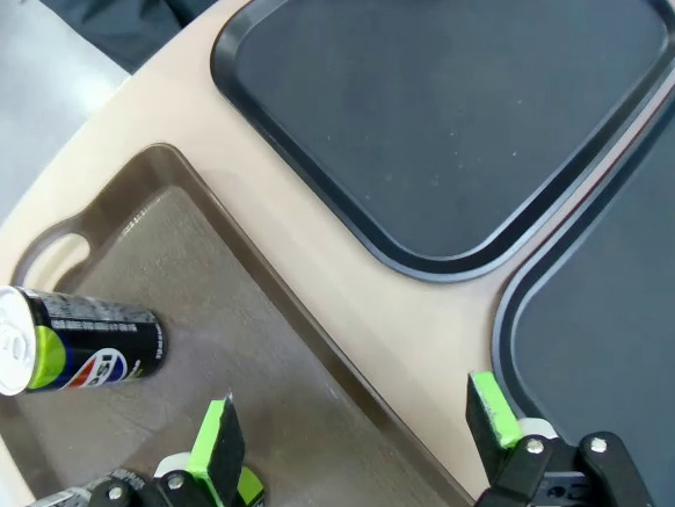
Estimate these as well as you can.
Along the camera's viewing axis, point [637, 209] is 0.222 m out.
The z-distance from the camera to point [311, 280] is 0.251 m.
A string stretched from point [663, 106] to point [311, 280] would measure 0.285 m.
